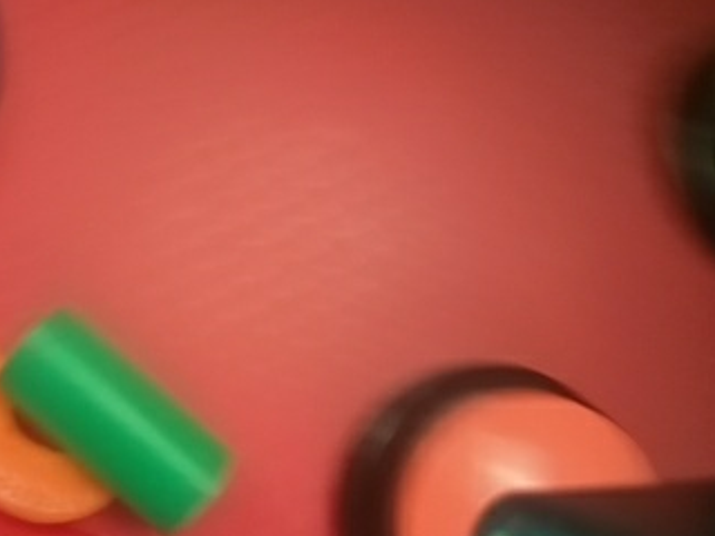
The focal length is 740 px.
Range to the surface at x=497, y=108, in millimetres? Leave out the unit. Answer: 277
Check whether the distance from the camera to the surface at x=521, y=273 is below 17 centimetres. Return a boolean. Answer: False
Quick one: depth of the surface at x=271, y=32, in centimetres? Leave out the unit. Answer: 25.6
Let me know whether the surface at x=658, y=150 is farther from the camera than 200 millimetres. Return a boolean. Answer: True
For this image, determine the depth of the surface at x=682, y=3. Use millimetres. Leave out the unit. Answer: 311
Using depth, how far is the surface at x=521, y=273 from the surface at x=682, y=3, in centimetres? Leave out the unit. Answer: 13.2
